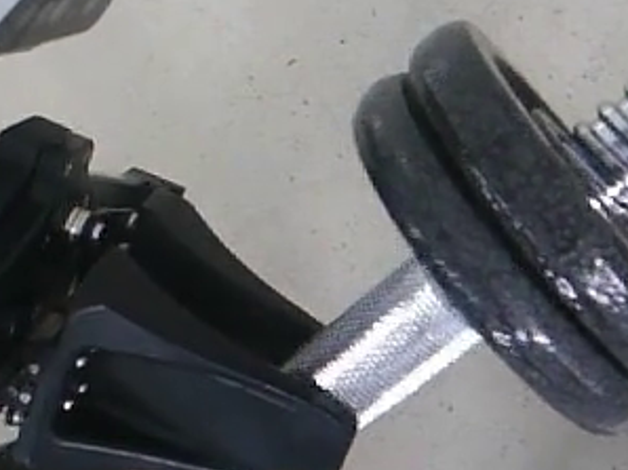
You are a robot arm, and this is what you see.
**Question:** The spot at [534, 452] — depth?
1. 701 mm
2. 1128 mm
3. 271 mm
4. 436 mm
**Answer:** 3. 271 mm

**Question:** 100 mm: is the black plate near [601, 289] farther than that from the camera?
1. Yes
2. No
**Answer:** 1. Yes

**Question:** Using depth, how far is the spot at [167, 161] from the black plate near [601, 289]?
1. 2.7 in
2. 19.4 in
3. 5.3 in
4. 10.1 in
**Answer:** 4. 10.1 in

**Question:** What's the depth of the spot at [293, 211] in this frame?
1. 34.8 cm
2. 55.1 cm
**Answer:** 1. 34.8 cm

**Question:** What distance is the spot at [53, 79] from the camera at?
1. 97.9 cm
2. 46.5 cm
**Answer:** 2. 46.5 cm

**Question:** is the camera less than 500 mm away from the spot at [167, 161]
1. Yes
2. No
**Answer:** 1. Yes

